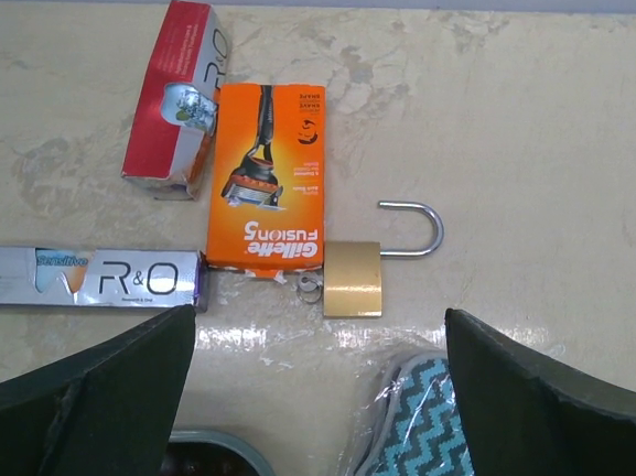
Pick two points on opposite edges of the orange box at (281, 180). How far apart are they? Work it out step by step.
Actual size ≈ 9.8 cm
Endpoints: (213, 179), (323, 181)
Size in the image = √((323 − 213)² + (181 − 179)²) = 110 px
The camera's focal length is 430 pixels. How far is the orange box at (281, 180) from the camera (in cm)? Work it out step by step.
Depth = focal length × actual size / size in the image = 430 × 9.8 / 110 = 38.3 cm
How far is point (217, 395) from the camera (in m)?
0.355
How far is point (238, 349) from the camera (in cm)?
36.5
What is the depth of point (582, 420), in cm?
6.6
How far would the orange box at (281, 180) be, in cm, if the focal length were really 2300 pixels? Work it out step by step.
Depth = focal length × actual size / size in the image = 2300 × 9.8 / 110 = 204.9 cm
